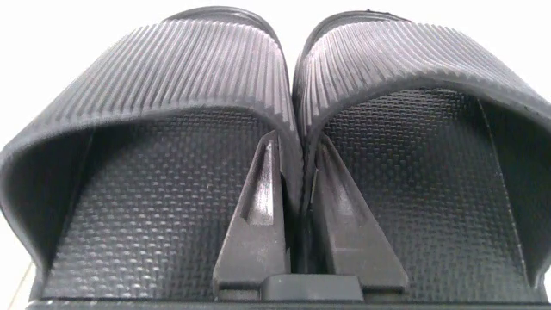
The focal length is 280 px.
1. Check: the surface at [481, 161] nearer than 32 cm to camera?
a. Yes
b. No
a. Yes
